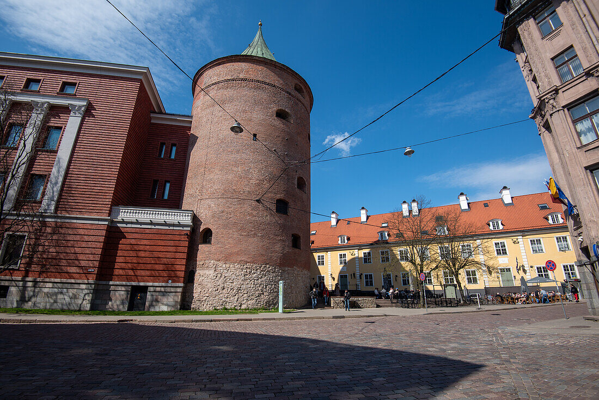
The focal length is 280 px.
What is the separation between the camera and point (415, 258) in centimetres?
2939

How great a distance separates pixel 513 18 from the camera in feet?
50.4

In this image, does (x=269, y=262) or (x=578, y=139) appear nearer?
(x=578, y=139)

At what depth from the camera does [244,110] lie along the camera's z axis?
2022 cm

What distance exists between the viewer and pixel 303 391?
12.3 ft

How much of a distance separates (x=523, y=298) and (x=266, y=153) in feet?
82.0

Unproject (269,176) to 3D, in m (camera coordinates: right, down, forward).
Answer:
(-2.08, -1.59, 19.52)

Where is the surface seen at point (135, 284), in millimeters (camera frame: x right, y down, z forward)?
(-9264, 4763, 16047)

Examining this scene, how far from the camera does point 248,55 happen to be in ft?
70.7

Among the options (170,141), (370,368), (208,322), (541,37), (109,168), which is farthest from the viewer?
(170,141)

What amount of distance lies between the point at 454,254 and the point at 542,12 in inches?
747

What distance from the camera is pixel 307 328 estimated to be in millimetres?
10039

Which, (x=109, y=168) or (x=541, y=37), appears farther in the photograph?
(x=109, y=168)

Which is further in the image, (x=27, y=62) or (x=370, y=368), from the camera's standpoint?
(x=27, y=62)

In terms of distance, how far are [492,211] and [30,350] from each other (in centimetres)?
3969

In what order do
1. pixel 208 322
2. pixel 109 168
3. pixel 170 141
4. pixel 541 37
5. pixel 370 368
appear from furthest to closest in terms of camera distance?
1. pixel 170 141
2. pixel 109 168
3. pixel 541 37
4. pixel 208 322
5. pixel 370 368

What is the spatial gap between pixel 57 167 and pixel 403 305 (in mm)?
25326

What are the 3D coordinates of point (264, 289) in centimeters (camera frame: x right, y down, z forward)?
(-212, 547, 1741)

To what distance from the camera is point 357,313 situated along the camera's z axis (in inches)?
643

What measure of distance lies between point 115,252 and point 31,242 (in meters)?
4.16

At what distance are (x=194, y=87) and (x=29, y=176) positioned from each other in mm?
12836

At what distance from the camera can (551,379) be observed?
420cm

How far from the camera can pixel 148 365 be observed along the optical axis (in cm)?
485
